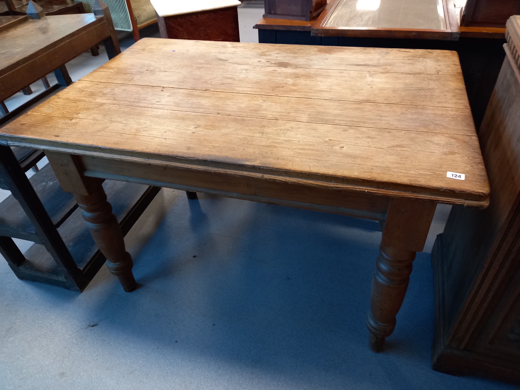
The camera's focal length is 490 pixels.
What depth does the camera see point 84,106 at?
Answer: About 1.86 m.
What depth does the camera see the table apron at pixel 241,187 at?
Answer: About 1.67 m.
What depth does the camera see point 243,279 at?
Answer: About 2.48 m.
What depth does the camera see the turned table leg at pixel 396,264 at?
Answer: About 1.71 m.
